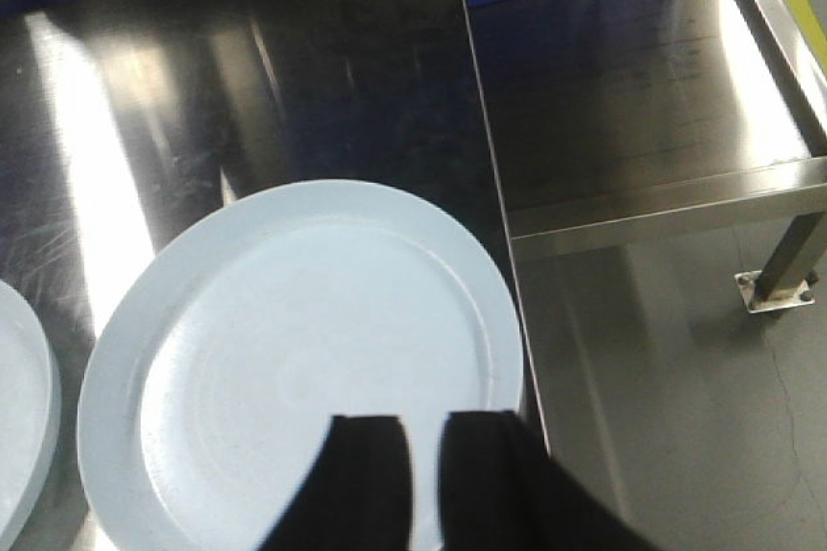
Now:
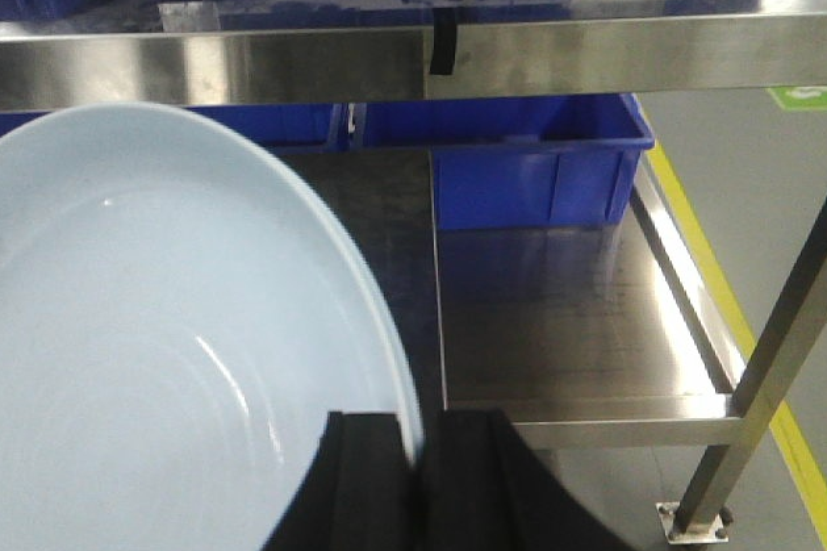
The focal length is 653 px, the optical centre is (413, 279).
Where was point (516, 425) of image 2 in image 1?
[579, 228]
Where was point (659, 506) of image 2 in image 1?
[738, 278]
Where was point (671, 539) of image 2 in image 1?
[751, 309]
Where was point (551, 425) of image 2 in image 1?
[621, 221]
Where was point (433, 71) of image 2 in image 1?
out of view
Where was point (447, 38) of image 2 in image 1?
out of view
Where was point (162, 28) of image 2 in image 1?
out of view
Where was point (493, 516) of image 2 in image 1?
on the gripper
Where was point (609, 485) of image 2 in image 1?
[681, 261]
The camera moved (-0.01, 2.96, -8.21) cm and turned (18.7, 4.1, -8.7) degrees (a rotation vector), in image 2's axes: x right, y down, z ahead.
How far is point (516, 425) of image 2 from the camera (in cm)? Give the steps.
Same point in image 1: (579, 228)
Lens distortion: small
With the camera's turn undone = (579, 228) rotated by (-18.7, -4.1, 8.7) degrees = (524, 466)
Parallax in y = 466 - 425 = 41 px
Pixels from centre = 466 - 279 = 187 px
Depth = (focal length * move down - pixels from centre * move ahead) / parallax = (653 * 2.96 - 187 * (-8.21)) / 41 = (1932.88 - (-1535.27)) / 41 = 3468.15 / 41 = 84.6 cm
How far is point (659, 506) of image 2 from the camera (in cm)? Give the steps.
Same point in image 1: (738, 278)
Lens distortion: small
With the camera's turn undone = (738, 278) rotated by (-18.7, -4.1, 8.7) degrees = (681, 543)
Parallax in y = 543 - 506 = 37 px
Pixels from centre = 543 - 279 = 264 px
Depth = (focal length * move down - pixels from centre * move ahead) / parallax = (653 * 2.96 - 264 * (-8.21)) / 37 = (1932.88 - (-2167.44)) / 37 = 4100.32 / 37 = 110.8 cm
